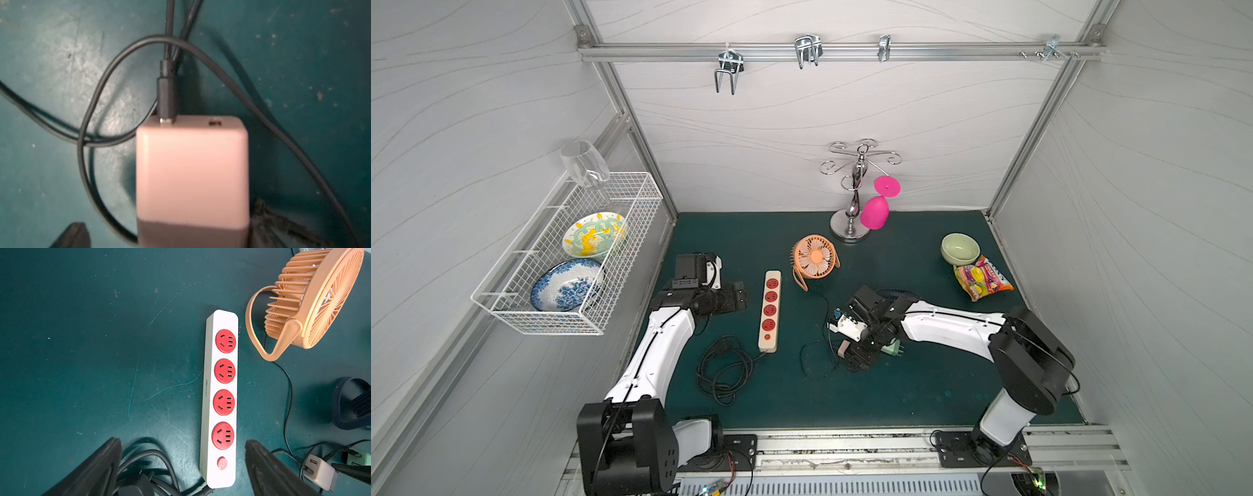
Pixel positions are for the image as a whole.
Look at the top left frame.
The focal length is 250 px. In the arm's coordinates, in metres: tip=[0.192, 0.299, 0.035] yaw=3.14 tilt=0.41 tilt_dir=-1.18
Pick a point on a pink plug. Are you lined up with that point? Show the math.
Pink plug: pixel (190, 184)
Going straight down, the gripper lands at: (162, 239)
Offset right in the image ~ 0.011 m
Offset up in the image ~ 0.024 m
Image right, in the arm's axes = (cos(yaw), sin(yaw)) = (cos(3.14), sin(3.14)) = (-1.000, 0.002)
Image up, in the arm's axes = (-sin(yaw), cos(yaw)) = (-0.002, -1.000)
Move = offset right * image right + offset up * image up = 0.011 * (-1.000, 0.002) + 0.024 * (-0.002, -1.000) = (-0.011, -0.024) m
New position = tip + move = (0.192, 0.299) + (-0.011, -0.024) = (0.181, 0.275) m
Length of the move = sqrt((-0.011)**2 + (-0.024)**2) = 0.026 m
Lined up (within 0.02 m)? 0.026 >= 0.02, so no
